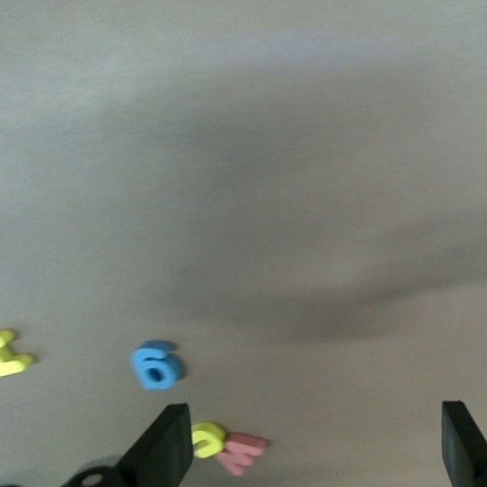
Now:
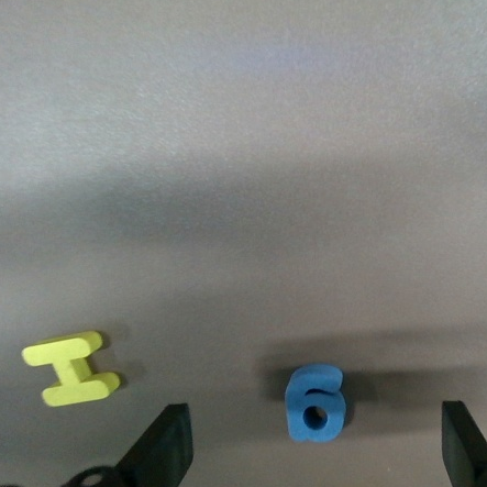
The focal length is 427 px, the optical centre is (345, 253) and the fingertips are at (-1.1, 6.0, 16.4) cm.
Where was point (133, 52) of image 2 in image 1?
out of view
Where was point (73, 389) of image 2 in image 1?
out of view
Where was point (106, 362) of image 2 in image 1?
[20, 348]
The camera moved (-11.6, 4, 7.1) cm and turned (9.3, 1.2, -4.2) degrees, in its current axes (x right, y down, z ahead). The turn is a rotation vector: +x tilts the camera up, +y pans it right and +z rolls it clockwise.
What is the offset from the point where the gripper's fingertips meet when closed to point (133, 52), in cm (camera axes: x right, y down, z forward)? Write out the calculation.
Same point in image 1: out of view, so can't triangulate
Depth by eye ≈ 14.6 cm
Right of the camera = (x - centre x) * depth / focal length = (133 - 345) * 14.6 / 427 = -7.2 cm
Down from the camera = (y - centre y) * depth / focal length = (52 - 253) * 14.6 / 427 = -6.9 cm
From the fingertips = (right, down, depth) - fingertips = (-7.2, -6.9, 14.6) - (-1.1, 6.0, 16.4) = (-6.1, -12.9, -1.8) cm
Is that point where the fingertips would close? no
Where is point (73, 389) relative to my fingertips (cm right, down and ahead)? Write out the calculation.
Same point in image 1: out of view, so can't triangulate
Depth by eye ≈ 18.0 cm
Right of the camera = (x - centre x) * depth / focal length = (73 - 345) * 18.0 / 427 = -11.5 cm
Down from the camera = (y - centre y) * depth / focal length = (389 - 253) * 18.0 / 427 = 5.7 cm
From the fingertips = (right, down, depth) - fingertips = (-11.5, 5.7, 18.0) - (-1.1, 6.0, 16.4) = (-10.4, -0.3, 1.6) cm
Is that point where the fingertips would close? no
